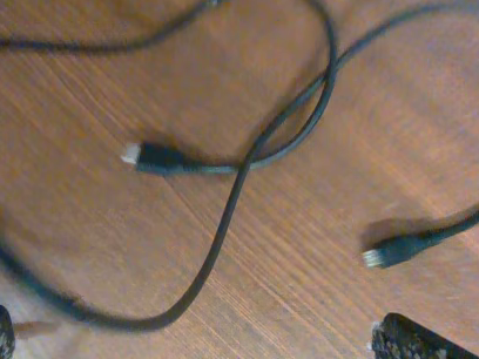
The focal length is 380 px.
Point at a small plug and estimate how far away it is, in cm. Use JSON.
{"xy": [153, 158], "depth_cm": 25.1}
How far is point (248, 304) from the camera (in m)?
0.24
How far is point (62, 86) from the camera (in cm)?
27.2
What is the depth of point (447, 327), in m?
0.23
